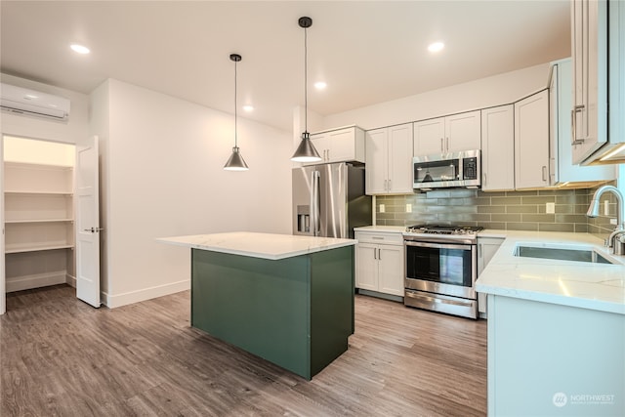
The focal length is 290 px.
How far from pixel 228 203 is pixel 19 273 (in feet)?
10.3

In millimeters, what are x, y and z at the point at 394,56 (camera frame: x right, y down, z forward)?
(843, -1574, 2994)

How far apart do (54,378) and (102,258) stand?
1.87 m

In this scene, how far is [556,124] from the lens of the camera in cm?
250

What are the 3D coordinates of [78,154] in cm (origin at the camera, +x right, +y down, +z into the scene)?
(-311, -72, 386)

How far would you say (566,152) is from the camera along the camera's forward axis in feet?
8.04

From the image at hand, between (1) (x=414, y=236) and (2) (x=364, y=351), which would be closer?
(2) (x=364, y=351)

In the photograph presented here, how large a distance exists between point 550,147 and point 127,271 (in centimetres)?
481

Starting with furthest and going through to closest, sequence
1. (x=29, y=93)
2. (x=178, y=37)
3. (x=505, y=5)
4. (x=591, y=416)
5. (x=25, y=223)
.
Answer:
(x=25, y=223) → (x=29, y=93) → (x=178, y=37) → (x=505, y=5) → (x=591, y=416)

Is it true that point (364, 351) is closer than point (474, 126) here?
Yes

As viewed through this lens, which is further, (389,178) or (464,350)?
(389,178)

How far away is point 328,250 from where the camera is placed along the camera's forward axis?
2.22 metres

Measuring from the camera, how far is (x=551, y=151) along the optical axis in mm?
2691

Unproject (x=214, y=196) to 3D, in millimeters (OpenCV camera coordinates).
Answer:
(-1538, -184, 4539)

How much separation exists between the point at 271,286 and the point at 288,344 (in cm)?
43

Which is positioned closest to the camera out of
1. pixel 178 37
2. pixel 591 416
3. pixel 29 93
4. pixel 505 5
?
pixel 591 416

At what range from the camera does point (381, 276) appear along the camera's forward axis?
146 inches

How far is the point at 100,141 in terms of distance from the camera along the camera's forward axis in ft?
11.9

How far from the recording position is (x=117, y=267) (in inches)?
138

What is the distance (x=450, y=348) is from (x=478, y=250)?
111 cm

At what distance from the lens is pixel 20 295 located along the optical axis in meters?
4.00

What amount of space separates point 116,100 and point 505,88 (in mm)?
4636

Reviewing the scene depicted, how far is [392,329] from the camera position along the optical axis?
2.86 m
